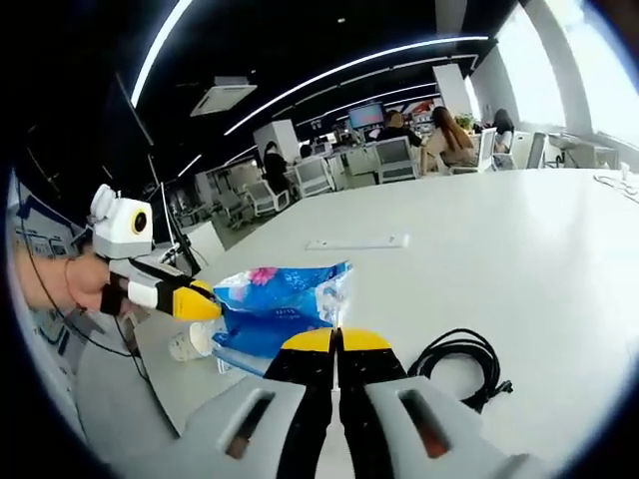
Looking through the camera, the surface at (390,63) is about 383 cm away.
The surface at (250,215) is at a depth of 463 cm.
Of the surface at (362,311) and the surface at (353,229), the one in front from the camera's view is the surface at (362,311).
The estimated depth of the surface at (353,126) from the camera is 311 cm.
